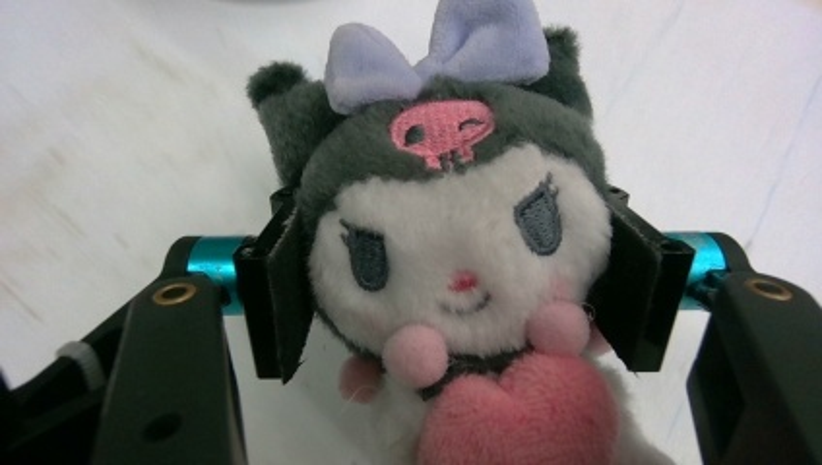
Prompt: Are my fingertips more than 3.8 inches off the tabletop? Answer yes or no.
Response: No.

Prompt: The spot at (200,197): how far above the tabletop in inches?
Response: Its height is 0.0 inches.

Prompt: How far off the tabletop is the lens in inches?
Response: The camera is at 5.7 inches.

